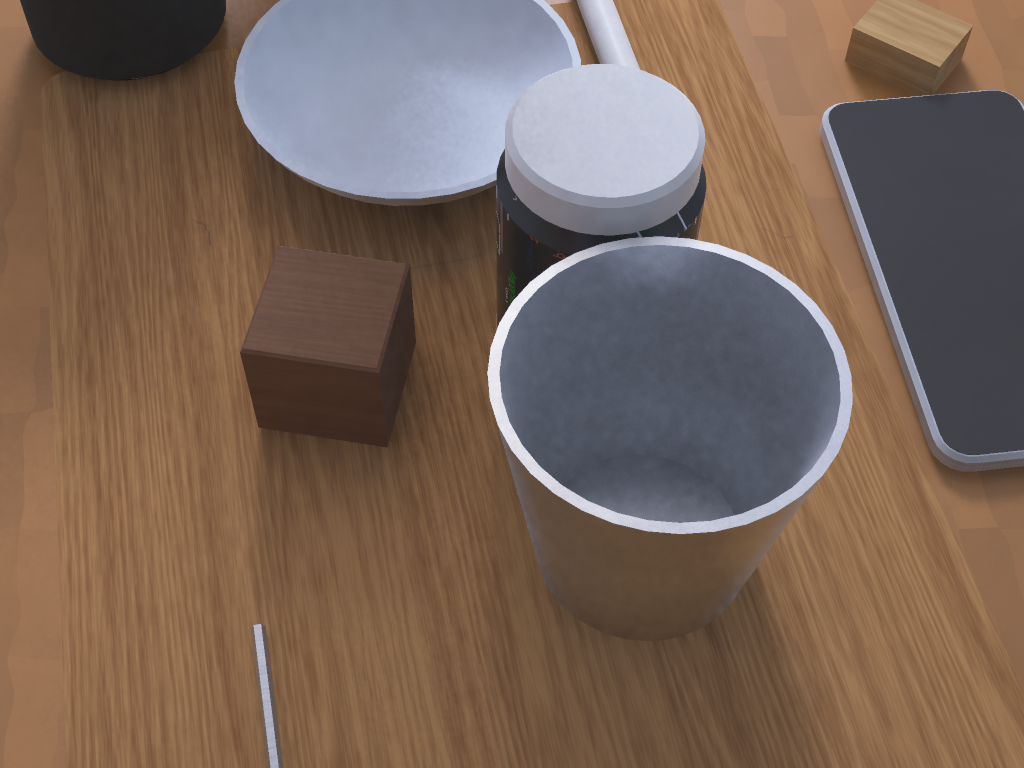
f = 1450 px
<question>which is deeper the cube seen at (330, 345) or the surface at (604, 15)
Format: JSON</question>
<answer>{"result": "surface at (604, 15)"}</answer>
<question>Report the point-to-point distance between the surface at (996, 747) and the surface at (462, 103). Report lengths in inches. Format: JSON</question>
<answer>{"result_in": 11.4}</answer>
<question>What's the range from the camera to the surface at (462, 103)? Report lengths in inches. Format: JSON</question>
<answer>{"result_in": 21.3}</answer>
<question>Calculate the distance from the bowl seen at (395, 90) to the cube seen at (330, 345). Report lengths in inches. Format: JSON</question>
<answer>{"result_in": 6.0}</answer>
<question>depth check: the block seen at (908, 44) vs the surface at (374, 304), which is farther
Format: JSON</question>
<answer>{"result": "block seen at (908, 44)"}</answer>
<question>Farther one, the phone seen at (944, 257) or the surface at (662, 165)? Format: JSON</question>
<answer>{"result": "phone seen at (944, 257)"}</answer>
